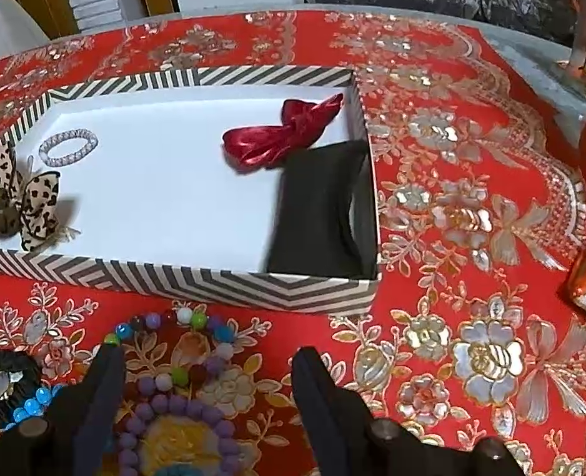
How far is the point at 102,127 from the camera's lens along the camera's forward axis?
1.116ft

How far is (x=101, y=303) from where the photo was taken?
0.704ft

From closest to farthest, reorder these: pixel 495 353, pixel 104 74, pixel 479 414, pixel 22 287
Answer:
1. pixel 479 414
2. pixel 495 353
3. pixel 22 287
4. pixel 104 74

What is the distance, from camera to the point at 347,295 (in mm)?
190

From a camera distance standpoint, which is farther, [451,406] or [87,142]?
[87,142]

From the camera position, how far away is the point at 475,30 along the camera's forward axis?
51.0 cm

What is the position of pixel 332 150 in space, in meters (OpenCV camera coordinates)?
(0.026, -0.055, 0.240)

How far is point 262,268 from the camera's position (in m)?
0.229

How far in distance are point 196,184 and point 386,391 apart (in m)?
0.195

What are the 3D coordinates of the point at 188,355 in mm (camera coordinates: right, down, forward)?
(-55, 64, 195)

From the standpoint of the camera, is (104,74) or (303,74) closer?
(303,74)

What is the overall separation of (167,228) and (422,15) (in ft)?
1.904

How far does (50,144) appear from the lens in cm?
32.0

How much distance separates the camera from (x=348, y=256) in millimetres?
197

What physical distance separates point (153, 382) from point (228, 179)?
15.9 centimetres

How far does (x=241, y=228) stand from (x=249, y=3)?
610mm

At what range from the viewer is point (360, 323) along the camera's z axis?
0.680ft

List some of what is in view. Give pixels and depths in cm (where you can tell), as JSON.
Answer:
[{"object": "silver hair tie", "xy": [67, 146]}, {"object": "desk", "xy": [471, 265], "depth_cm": 23.2}, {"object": "striped box", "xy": [158, 280], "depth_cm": 19.7}]
